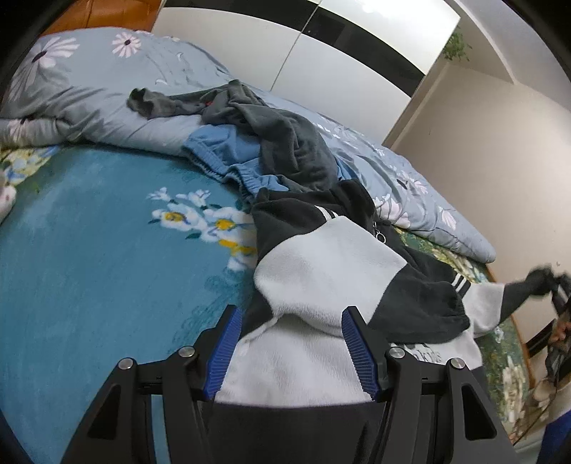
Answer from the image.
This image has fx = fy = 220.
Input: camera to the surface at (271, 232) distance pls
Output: 229 millimeters.
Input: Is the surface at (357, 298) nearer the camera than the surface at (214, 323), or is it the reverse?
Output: The surface at (214, 323).
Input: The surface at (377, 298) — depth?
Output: 240 millimeters.
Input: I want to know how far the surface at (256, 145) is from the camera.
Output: 350 millimeters.
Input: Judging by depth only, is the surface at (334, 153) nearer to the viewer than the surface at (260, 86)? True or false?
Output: True.
